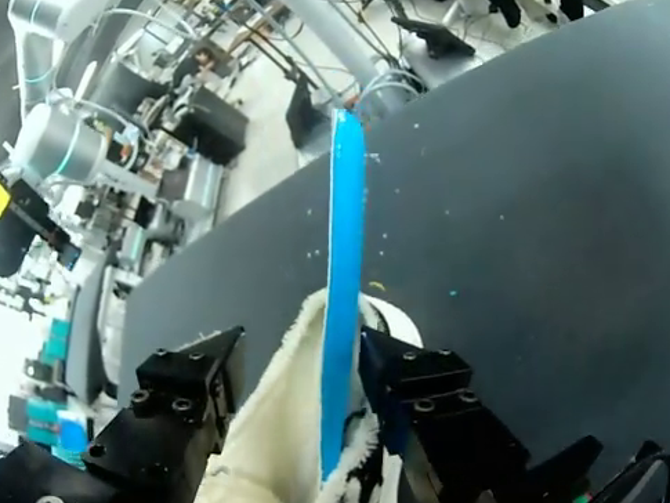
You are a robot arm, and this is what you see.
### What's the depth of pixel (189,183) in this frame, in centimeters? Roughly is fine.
176 cm

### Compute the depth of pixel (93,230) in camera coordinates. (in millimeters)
2725 mm

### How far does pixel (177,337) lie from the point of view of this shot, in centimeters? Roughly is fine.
35 cm

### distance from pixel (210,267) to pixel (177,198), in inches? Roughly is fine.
65 in

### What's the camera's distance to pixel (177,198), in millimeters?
1697 mm

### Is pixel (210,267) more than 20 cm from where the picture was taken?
yes

